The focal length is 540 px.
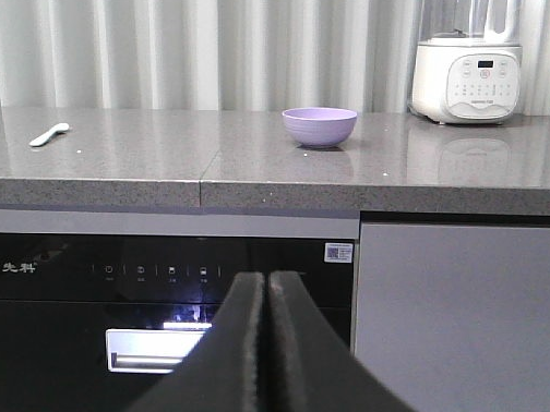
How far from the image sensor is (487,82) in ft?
3.638

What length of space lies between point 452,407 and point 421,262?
0.256m

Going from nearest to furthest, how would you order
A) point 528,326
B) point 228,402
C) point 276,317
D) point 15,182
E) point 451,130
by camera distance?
point 228,402
point 276,317
point 15,182
point 528,326
point 451,130

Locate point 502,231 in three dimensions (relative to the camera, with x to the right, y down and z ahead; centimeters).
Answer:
(31.8, 3.5, 77.1)

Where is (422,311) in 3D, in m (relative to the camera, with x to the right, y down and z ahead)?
(0.219, 0.156, 0.823)

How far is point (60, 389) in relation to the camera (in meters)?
0.898

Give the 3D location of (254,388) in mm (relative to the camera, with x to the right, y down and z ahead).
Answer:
(-3, 26, 78)

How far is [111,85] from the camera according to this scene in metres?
1.368

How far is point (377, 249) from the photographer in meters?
0.792

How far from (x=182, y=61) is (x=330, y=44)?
37.5 centimetres

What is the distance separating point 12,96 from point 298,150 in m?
0.875

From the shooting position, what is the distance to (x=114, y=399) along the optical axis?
901 millimetres

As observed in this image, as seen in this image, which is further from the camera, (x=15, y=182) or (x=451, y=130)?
(x=451, y=130)

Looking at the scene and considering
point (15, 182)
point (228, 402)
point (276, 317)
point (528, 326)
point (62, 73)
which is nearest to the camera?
point (228, 402)

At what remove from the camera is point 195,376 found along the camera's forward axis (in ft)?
0.254

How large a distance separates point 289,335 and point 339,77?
4.342 feet

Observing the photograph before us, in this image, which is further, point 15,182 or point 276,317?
point 15,182

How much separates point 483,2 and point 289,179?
67.8 centimetres

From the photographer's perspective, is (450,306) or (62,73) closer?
(450,306)

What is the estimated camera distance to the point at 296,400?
0.241ft

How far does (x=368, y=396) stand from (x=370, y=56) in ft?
4.360

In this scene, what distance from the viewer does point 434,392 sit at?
871 millimetres

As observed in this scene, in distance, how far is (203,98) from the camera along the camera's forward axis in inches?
54.10
